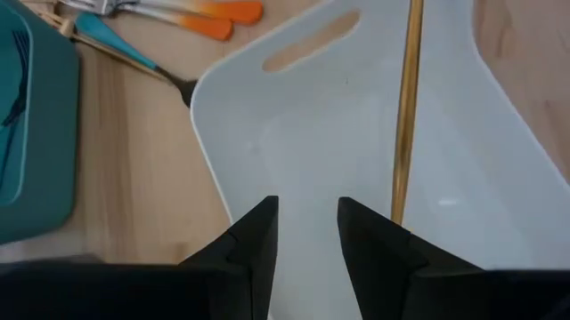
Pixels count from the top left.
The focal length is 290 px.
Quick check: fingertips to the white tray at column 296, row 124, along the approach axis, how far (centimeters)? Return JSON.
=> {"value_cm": 11.4}
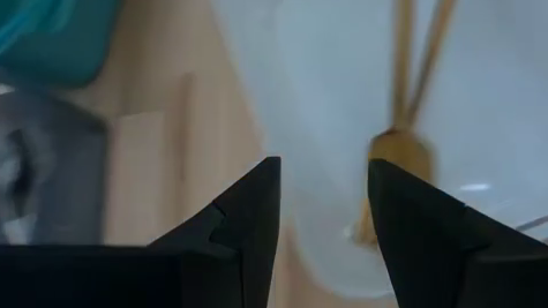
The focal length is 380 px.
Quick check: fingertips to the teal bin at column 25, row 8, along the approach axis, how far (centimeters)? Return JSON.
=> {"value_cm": 24.8}
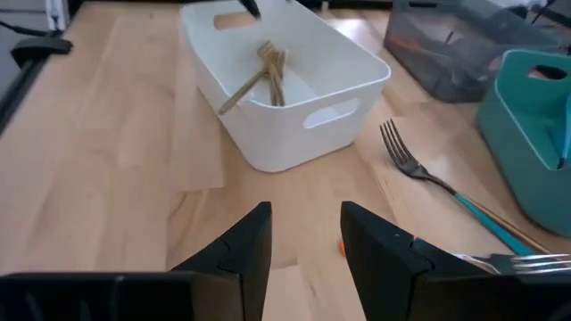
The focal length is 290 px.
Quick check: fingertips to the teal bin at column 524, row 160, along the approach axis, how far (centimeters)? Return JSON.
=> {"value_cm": 15.3}
